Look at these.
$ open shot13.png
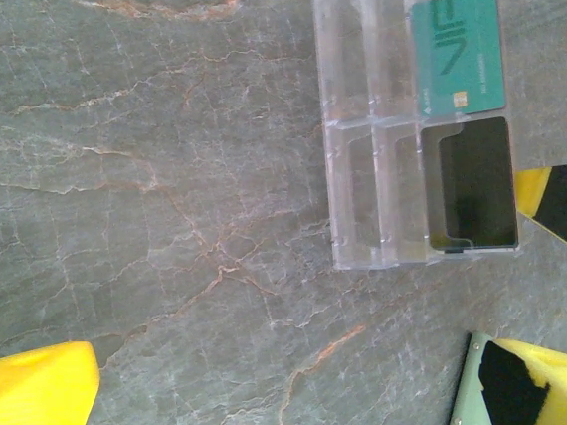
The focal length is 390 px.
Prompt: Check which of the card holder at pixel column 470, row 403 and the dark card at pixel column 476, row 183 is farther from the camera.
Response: the card holder

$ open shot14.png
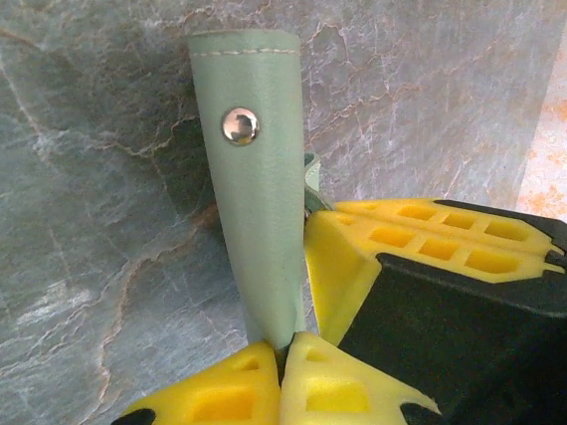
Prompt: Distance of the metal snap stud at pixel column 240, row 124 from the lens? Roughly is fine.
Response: 0.07 m

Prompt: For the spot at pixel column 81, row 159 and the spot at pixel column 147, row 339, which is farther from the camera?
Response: the spot at pixel column 147, row 339

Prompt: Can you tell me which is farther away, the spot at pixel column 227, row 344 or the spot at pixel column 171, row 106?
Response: the spot at pixel column 227, row 344

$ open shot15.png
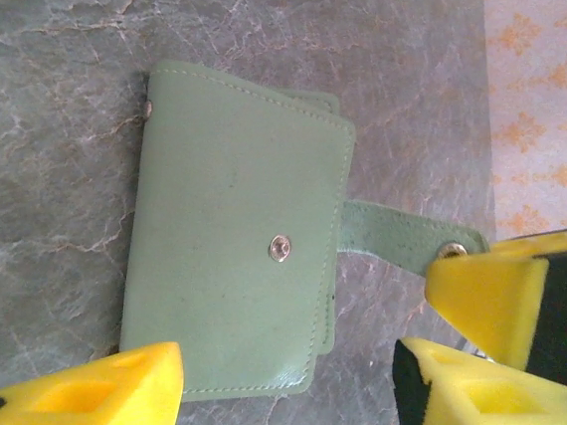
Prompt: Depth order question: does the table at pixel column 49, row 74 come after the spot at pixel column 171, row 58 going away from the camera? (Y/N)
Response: N

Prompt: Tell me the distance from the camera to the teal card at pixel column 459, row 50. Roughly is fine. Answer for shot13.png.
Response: 0.29 m

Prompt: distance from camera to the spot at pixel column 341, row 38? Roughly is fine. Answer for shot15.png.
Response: 0.23 m

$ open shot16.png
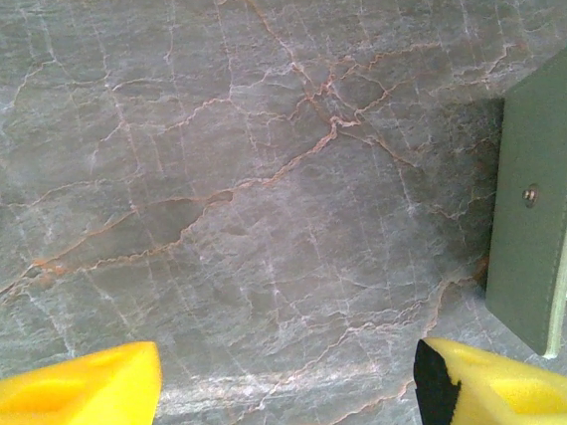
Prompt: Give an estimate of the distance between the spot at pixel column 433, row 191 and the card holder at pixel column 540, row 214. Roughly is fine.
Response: 0.05 m

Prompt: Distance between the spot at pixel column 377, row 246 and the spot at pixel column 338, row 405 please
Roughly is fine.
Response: 0.07 m

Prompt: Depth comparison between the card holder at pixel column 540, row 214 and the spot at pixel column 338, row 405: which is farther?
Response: the spot at pixel column 338, row 405

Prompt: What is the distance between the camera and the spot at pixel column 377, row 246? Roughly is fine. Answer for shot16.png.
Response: 0.18 m

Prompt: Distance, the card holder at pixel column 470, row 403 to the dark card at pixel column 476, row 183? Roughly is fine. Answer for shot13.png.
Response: 0.23 m

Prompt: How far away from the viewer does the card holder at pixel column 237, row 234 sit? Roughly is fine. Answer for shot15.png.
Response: 0.13 m

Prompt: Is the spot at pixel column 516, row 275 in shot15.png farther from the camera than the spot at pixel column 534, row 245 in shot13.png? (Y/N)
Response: N

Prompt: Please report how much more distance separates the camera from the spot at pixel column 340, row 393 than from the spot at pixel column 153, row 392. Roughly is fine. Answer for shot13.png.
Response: 0.08 m

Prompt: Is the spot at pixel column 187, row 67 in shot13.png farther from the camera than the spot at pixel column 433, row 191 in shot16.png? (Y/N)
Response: Y

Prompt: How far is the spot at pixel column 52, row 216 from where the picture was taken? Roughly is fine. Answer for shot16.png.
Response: 0.13 m

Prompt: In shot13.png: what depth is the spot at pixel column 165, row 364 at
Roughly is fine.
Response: 0.22 m

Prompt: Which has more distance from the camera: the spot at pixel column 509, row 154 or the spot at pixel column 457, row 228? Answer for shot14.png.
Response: the spot at pixel column 509, row 154

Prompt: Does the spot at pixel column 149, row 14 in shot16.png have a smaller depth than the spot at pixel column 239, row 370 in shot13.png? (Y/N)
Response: Y

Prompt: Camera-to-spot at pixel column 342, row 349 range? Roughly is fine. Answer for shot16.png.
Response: 0.17 m

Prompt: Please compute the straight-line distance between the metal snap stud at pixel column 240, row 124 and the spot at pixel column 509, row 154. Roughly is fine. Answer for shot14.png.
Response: 0.47 m

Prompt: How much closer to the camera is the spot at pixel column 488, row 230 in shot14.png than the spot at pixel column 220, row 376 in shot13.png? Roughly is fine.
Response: 0.13 m

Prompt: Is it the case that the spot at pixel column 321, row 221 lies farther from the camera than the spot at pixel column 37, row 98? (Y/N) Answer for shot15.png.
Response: Y

